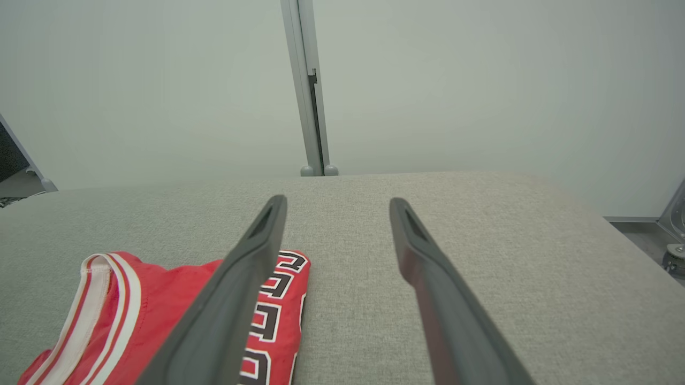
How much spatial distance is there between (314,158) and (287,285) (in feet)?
1.813

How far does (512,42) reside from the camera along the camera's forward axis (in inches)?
21.10

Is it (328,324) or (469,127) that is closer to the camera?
(328,324)

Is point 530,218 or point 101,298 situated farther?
point 530,218

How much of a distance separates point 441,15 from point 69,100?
1015 mm

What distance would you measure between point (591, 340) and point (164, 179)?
1005mm

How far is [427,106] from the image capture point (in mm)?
628

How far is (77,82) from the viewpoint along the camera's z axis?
2.258 ft

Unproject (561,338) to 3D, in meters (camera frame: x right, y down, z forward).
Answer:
(0.172, 0.117, 0.194)

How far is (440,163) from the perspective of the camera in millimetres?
704

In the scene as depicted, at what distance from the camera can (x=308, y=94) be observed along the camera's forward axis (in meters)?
0.652

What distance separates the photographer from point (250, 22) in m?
0.574

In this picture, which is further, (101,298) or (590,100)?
(590,100)

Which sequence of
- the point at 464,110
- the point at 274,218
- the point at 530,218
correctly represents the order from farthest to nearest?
the point at 464,110
the point at 530,218
the point at 274,218

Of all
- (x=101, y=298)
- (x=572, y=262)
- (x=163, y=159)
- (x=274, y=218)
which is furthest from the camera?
(x=163, y=159)

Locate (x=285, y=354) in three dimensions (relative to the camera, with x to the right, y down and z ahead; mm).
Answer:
(-38, 114, 178)

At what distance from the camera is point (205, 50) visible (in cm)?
61.5

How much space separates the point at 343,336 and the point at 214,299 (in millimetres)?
174

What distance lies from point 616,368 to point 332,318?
21.3 centimetres

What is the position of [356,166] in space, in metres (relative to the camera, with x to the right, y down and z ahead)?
(0.045, -0.066, 0.739)

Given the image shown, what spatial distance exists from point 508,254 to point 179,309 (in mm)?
307

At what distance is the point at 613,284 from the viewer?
0.228 meters

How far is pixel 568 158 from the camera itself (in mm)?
651
